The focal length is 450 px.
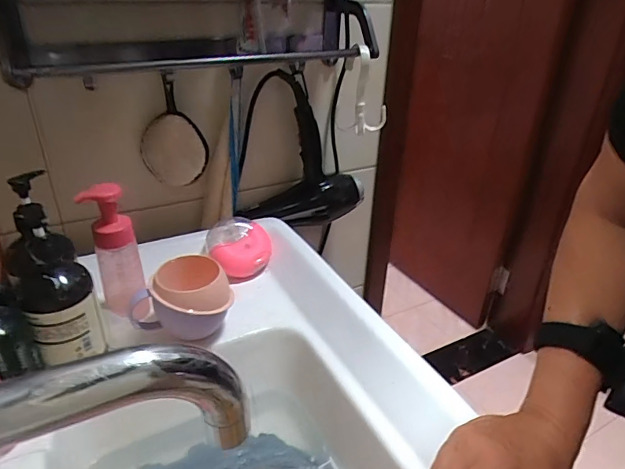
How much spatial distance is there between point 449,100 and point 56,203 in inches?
56.65

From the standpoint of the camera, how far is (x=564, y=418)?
375mm

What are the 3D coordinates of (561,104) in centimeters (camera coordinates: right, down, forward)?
(72.0, -37.7, 131.3)

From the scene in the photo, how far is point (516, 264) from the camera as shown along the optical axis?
64.91 inches

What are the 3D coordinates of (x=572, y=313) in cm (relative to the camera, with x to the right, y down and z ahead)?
(23.6, 7.2, 41.2)

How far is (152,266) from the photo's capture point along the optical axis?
72.6cm

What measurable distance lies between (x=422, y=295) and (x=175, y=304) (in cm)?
160.7

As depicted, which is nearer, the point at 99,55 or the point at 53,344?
the point at 53,344

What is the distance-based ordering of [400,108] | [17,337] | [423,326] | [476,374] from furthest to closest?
[423,326]
[476,374]
[400,108]
[17,337]

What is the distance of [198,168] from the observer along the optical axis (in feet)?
2.329

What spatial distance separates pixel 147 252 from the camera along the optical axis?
710mm

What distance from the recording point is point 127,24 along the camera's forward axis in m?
0.679

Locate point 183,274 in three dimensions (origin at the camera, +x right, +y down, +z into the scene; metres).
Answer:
(-0.155, 0.048, 0.546)

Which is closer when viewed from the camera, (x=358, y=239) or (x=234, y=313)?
(x=234, y=313)

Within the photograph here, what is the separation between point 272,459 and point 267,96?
53.5 centimetres

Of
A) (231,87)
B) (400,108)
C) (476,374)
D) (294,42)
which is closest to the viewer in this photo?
(231,87)

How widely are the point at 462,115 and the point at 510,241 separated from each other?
534mm

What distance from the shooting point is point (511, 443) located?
0.356 metres

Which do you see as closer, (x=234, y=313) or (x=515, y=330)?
(x=234, y=313)

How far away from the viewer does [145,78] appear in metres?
0.587

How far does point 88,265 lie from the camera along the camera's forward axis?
670 millimetres

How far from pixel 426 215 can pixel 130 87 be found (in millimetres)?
1470

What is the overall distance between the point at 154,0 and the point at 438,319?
5.251ft
